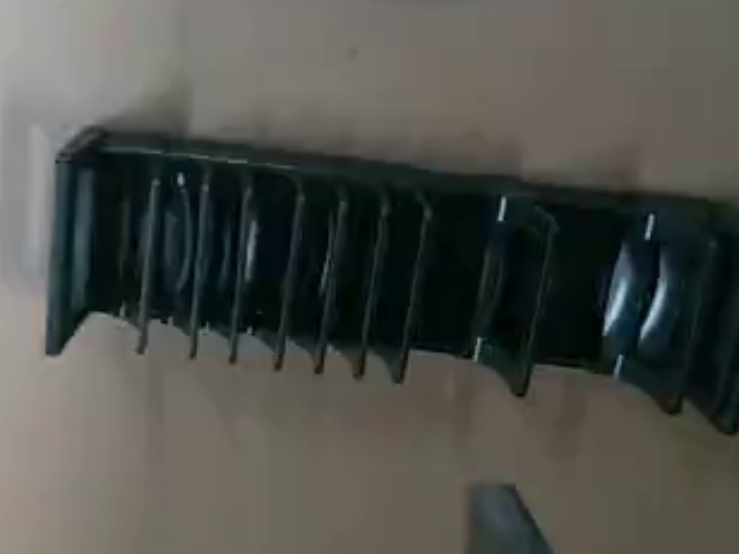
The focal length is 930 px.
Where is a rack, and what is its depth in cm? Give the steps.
Position in the image: (401, 286)
Edge pixels: (401, 380), (426, 168)
Apparent size = √((426 - 401)² + (380 - 168)²) = 213 px
Real size ≈ 13.1 cm
Depth = focal length × real size / apparent size = 930 × 13.1 / 213 = 57.2 cm
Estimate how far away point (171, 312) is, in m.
0.578
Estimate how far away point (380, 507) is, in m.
0.631
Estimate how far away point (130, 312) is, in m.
0.582
